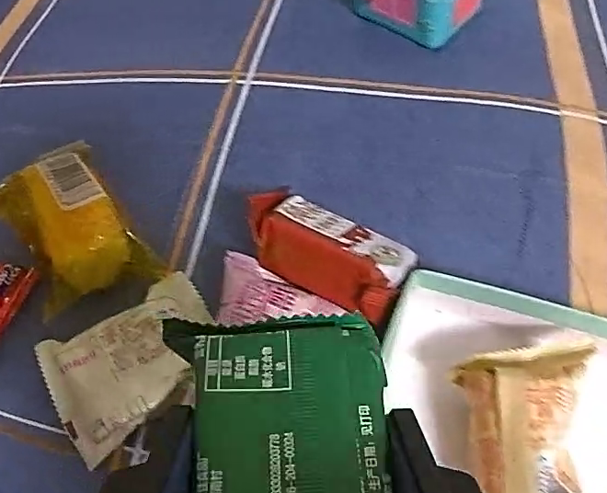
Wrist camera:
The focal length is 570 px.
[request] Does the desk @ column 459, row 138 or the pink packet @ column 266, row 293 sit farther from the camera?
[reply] The desk
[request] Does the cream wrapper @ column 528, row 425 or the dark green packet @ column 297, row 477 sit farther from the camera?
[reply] The cream wrapper
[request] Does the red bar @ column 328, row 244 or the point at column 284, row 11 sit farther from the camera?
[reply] The point at column 284, row 11
